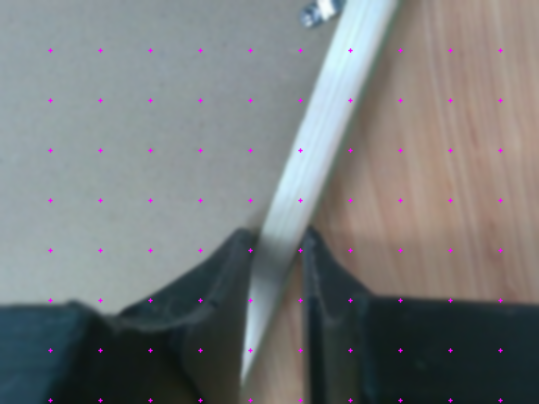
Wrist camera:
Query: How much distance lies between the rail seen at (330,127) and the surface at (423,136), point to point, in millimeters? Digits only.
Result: 37
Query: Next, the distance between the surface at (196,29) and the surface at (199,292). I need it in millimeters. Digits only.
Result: 102
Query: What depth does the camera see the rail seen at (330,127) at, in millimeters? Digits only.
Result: 125
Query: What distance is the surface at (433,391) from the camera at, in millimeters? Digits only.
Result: 29
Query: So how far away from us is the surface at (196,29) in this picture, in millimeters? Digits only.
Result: 142
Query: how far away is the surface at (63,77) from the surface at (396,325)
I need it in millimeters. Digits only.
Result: 173
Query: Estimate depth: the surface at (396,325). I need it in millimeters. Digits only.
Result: 34
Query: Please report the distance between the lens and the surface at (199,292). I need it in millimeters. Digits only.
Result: 88
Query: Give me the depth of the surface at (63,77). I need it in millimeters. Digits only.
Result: 161
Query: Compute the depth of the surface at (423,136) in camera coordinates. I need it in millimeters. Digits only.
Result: 135
